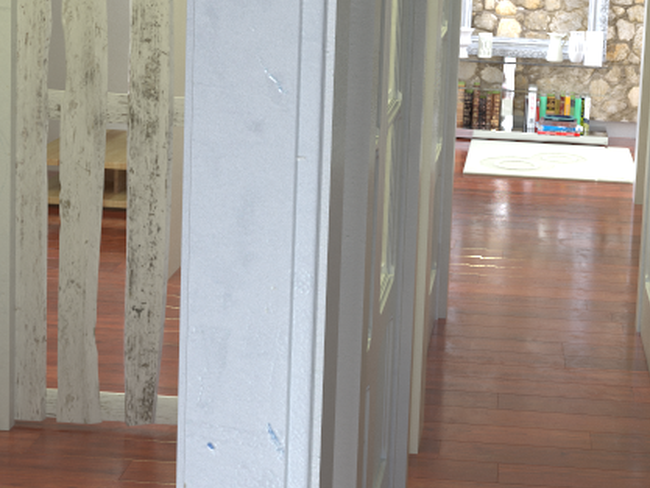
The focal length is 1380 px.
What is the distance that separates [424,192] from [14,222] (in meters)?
1.26

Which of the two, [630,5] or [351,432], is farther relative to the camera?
[630,5]

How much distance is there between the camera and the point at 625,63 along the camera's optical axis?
9424mm

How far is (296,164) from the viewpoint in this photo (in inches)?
49.3

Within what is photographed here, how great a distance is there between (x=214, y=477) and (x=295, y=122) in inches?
13.5

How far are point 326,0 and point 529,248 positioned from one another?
5542mm

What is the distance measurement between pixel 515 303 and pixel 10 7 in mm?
2586

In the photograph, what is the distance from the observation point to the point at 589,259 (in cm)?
651

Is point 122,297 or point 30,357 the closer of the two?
point 30,357

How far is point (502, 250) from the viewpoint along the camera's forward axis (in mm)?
6636

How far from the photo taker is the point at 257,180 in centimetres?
125

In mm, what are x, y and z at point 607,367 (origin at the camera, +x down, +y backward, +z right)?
(455, -5109, 1040)

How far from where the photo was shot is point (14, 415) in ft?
14.9

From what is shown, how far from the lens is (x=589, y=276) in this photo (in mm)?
6232

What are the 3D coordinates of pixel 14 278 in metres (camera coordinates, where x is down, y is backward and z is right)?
(0.10, -4.43, -0.94)

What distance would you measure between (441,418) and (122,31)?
3945 mm

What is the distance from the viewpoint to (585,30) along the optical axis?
940 centimetres

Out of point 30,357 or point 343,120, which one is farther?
point 30,357

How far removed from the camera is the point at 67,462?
4.29 m

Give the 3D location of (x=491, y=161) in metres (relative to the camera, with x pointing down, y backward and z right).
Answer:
(-0.51, -8.63, 1.04)

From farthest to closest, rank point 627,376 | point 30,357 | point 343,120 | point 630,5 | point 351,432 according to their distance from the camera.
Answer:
point 630,5
point 627,376
point 30,357
point 351,432
point 343,120

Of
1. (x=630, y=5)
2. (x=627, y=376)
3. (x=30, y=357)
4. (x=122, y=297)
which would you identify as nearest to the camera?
(x=30, y=357)

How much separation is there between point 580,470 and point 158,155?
1597 millimetres
